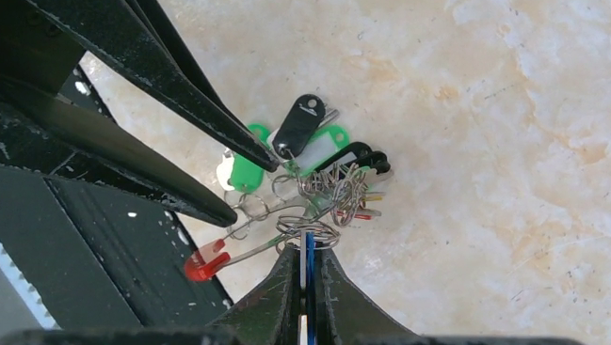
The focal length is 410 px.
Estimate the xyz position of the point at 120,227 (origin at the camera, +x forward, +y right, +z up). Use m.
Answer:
(0.298, -0.134, -0.040)

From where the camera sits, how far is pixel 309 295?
0.334 ft

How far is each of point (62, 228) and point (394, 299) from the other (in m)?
0.246

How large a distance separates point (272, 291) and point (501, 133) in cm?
24.4

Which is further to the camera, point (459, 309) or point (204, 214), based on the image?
point (459, 309)

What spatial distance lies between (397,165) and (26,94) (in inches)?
8.79

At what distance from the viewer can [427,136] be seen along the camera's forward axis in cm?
28.5

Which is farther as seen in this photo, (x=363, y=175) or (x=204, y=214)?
(x=363, y=175)

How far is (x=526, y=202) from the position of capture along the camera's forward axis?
0.931ft

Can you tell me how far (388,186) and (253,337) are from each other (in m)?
0.233

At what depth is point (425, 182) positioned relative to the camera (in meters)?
0.287

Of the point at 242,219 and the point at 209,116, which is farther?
the point at 242,219

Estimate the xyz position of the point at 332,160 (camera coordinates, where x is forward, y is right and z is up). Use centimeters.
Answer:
(28.6, 1.9, 0.8)

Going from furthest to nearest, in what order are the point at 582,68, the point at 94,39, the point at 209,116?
1. the point at 582,68
2. the point at 209,116
3. the point at 94,39

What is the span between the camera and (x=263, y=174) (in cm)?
29.1

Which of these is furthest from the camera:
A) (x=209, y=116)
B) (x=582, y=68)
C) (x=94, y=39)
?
(x=582, y=68)

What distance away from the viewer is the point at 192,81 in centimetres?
14.2

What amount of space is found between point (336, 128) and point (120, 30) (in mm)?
199

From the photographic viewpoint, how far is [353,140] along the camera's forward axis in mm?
288

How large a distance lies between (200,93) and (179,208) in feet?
0.123

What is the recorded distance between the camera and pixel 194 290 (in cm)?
29.8

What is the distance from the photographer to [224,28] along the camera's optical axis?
0.947ft

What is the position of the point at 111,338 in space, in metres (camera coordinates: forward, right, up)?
(0.033, -0.016, -0.013)
